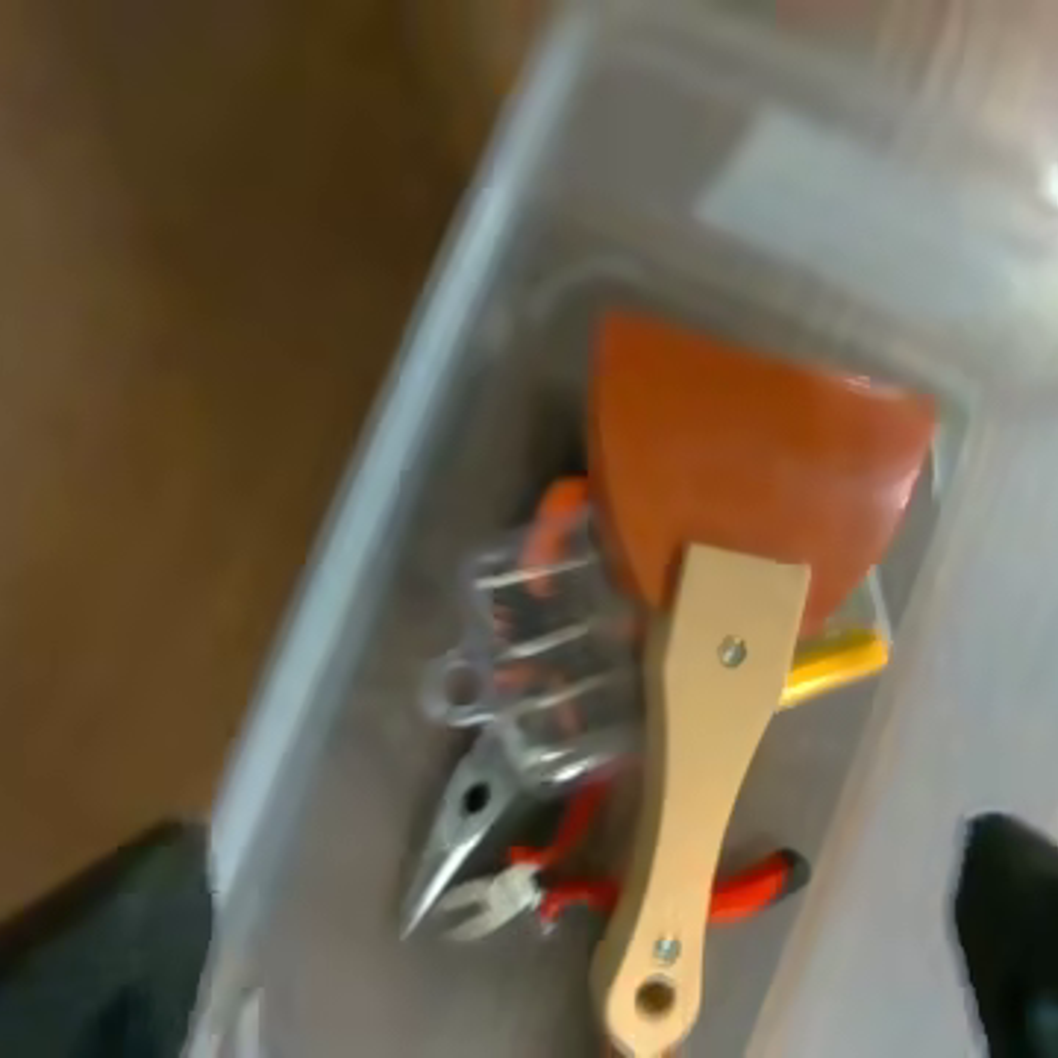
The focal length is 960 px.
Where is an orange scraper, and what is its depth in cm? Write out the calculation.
Position in the image: (753, 454)
Edge pixels: (594, 988), (773, 360)
Size in the image = √((773 − 594)² + (988 − 360)²) = 653 px
Actual size ≈ 17.1 cm
Distance from the camera = focal length × actual size / size in the image = 960 × 17.1 / 653 = 25.1 cm
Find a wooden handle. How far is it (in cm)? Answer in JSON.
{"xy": [721, 645], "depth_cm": 23.9}
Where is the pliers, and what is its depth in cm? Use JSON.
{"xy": [501, 897], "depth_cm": 27.7}
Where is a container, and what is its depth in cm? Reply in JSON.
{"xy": [721, 189], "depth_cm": 24.4}
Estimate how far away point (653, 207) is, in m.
0.265
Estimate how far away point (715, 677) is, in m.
0.240
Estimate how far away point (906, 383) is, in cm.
31.1
